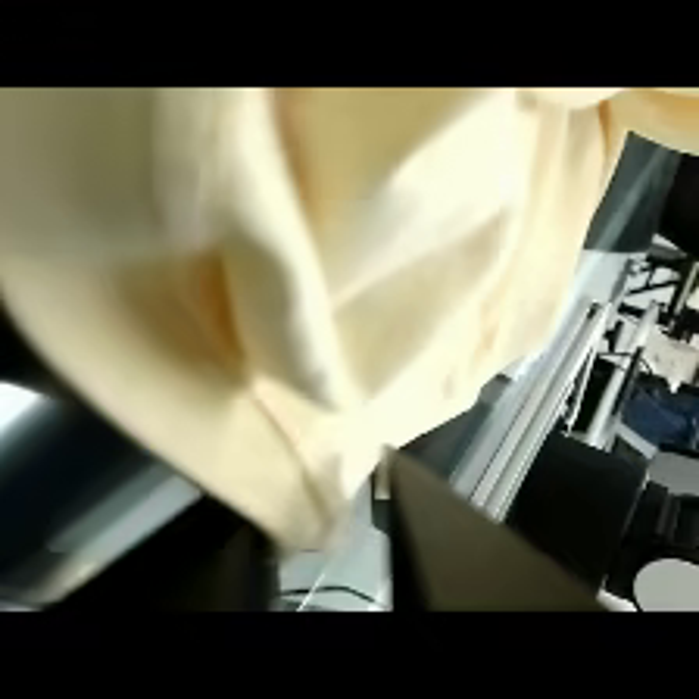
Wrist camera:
The spot at pixel <684, 282> — depth? In centimeters, please. Number only.

264

i need the depth for the spot at pixel <581, 457>
In centimeters, please. Number only.

52

Along the viewing direction, how far away is the spot at pixel <572, 532>? In centimeters, please. Number only.

50

What's the camera's distance to the spot at pixel <550, 376>? In centimeters, please. Number only.

56

